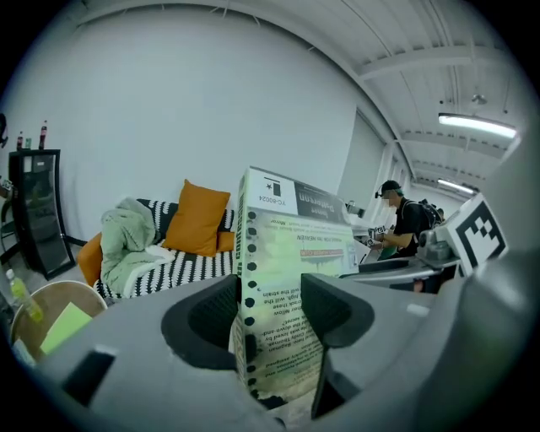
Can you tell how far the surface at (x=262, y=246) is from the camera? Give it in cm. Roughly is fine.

10

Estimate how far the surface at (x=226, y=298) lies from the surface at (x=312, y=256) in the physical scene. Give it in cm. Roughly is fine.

8

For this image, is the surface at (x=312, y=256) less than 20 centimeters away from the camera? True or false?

true

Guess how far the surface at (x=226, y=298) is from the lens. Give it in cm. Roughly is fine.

7

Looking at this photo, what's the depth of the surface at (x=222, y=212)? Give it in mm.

965

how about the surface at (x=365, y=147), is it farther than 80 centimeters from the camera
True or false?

true

